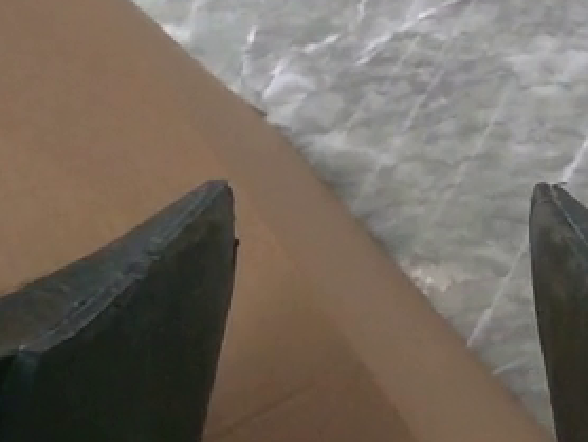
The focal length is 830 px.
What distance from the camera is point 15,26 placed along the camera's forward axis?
193mm

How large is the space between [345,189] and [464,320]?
0.079 meters

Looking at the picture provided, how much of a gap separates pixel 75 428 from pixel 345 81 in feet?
1.046

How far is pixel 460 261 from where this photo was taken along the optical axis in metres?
0.354

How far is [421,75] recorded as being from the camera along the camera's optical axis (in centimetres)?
37.9

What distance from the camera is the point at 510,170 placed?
0.355 metres

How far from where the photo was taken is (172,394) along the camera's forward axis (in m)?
0.118

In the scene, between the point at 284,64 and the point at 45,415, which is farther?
the point at 284,64

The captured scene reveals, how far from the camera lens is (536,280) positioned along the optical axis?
14.1 cm

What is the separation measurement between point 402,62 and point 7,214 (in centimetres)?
25.6

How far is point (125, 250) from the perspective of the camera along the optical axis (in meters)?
0.115

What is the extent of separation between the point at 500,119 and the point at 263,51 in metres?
0.123

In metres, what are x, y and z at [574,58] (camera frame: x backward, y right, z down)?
(-0.357, 0.126, -0.072)

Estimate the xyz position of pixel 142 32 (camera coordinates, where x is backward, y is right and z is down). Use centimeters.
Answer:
(-22.4, -4.0, -5.0)

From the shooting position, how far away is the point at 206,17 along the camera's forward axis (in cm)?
42.3

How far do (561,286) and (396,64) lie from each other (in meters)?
0.281

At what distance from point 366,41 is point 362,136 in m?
0.048

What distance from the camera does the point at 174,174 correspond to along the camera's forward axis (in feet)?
0.620

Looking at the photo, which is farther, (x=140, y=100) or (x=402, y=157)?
(x=402, y=157)

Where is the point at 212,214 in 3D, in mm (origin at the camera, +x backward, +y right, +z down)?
(-135, -13, -1)

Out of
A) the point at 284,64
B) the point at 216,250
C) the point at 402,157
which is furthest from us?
the point at 284,64

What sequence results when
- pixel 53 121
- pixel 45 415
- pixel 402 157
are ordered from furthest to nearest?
pixel 402 157, pixel 53 121, pixel 45 415

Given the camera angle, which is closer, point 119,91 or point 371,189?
point 119,91
